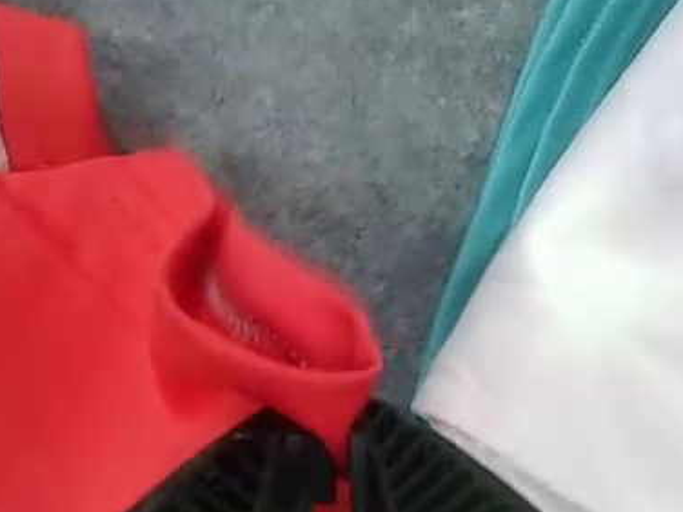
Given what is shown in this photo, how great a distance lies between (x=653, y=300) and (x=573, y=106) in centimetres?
5.7

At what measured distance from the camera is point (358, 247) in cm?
20.9

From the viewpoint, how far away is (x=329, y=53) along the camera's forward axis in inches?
7.98

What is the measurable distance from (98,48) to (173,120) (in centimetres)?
2.2

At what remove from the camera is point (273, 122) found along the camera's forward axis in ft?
0.66

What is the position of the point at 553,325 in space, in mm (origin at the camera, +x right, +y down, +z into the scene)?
(48, 16, 183)

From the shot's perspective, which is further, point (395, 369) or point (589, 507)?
point (395, 369)

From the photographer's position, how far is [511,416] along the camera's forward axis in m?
0.18

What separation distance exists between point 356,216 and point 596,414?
0.247 ft

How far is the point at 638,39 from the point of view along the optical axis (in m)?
0.21

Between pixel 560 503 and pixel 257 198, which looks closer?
pixel 560 503

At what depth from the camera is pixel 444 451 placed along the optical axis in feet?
0.38

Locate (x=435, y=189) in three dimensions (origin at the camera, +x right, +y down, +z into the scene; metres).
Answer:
(0.024, -0.017, 0.213)

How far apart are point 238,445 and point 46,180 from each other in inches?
3.09

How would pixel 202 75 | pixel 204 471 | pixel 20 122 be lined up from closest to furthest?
pixel 204 471 < pixel 20 122 < pixel 202 75

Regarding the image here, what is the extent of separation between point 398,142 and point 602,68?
5.6 centimetres

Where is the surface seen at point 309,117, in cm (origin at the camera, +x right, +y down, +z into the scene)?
(-0.8, -3.4, 20.3)

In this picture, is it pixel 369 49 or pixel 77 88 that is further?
pixel 369 49

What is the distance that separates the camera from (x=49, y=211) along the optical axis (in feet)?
0.55

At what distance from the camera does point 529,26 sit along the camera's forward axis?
0.22 metres

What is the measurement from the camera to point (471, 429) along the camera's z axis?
0.18m

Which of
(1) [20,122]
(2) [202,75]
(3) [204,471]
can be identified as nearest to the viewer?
(3) [204,471]

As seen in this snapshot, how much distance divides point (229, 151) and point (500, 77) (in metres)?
0.07
